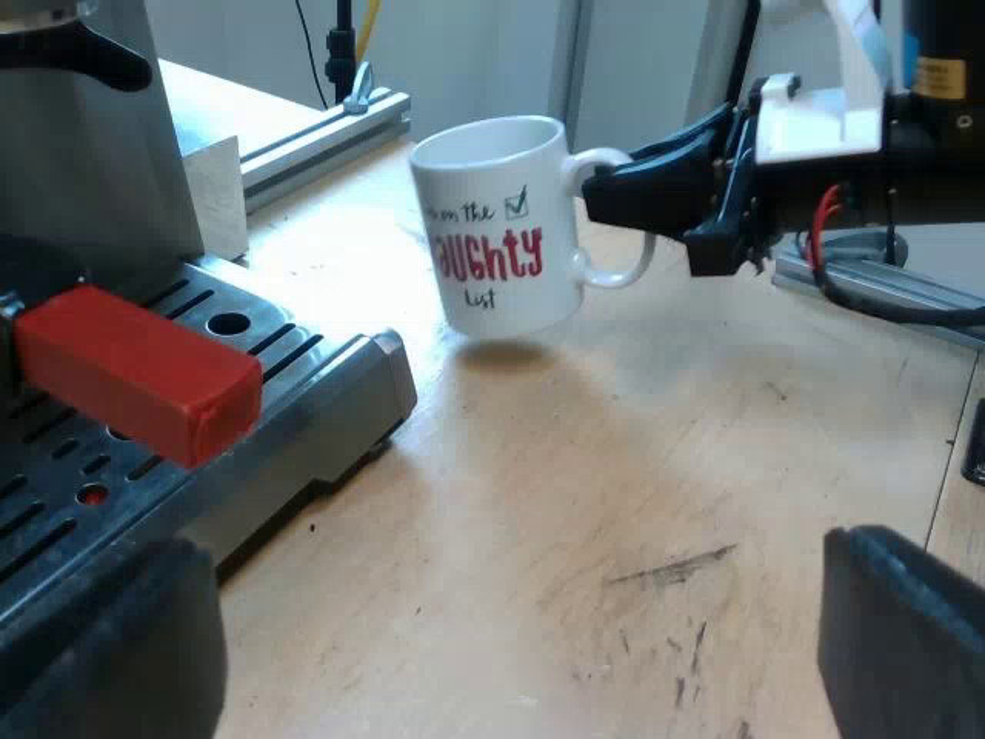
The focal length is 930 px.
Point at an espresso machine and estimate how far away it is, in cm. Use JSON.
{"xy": [173, 407], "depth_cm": 17.2}
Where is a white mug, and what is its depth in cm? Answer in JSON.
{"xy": [497, 180], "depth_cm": 44.6}
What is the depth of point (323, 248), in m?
0.609
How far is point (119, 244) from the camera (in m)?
0.435
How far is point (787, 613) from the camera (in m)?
0.398
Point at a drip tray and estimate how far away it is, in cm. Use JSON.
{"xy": [83, 491], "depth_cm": 34.3}
